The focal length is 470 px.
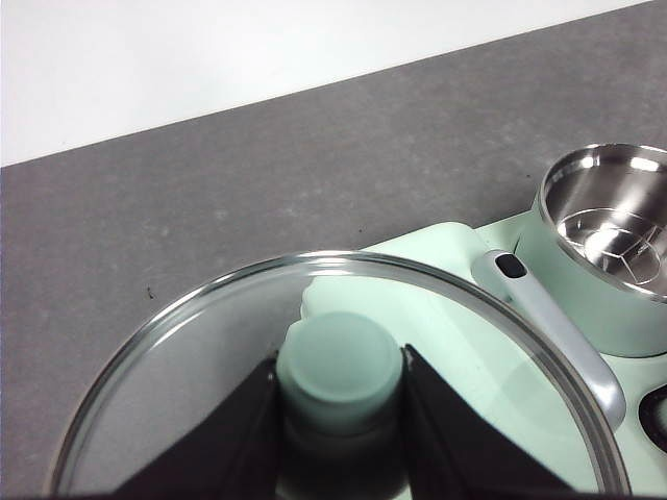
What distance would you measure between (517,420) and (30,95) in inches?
24.99

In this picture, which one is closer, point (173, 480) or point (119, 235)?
point (173, 480)

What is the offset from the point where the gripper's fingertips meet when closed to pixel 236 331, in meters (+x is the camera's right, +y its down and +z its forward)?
(-0.040, 0.001, 0.053)

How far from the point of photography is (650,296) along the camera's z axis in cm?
31.0

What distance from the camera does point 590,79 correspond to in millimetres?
702

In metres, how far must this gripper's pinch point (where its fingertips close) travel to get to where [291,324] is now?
0.051

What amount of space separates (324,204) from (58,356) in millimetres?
311

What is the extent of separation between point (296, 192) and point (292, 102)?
0.186m

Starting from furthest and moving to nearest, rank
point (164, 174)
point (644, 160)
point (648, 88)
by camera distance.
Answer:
point (648, 88) > point (164, 174) > point (644, 160)

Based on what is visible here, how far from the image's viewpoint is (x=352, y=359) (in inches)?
4.20

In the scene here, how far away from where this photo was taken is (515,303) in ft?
1.104

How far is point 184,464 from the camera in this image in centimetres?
7.4

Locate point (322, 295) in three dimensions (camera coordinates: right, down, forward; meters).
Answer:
(-0.007, 0.018, 0.186)

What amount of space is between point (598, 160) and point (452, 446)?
0.381 m

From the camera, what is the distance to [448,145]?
0.619 metres

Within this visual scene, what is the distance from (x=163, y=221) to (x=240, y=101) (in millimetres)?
231

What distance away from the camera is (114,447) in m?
0.145

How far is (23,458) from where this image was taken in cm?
38.8

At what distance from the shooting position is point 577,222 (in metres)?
0.421

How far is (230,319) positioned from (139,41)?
515mm

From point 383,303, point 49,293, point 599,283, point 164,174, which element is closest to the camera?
point 383,303

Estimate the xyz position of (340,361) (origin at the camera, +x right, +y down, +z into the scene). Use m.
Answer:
(0.000, 0.025, 0.106)

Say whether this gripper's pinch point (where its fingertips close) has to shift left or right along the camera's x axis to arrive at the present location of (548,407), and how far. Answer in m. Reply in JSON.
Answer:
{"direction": "right", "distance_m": 0.068}

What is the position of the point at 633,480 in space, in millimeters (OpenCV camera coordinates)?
(191, 151, 310)

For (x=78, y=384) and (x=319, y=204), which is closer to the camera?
(x=78, y=384)

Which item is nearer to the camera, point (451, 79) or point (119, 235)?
point (119, 235)

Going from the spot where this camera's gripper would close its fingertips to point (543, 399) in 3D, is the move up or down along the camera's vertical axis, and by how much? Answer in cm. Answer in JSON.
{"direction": "down", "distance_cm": 2.1}
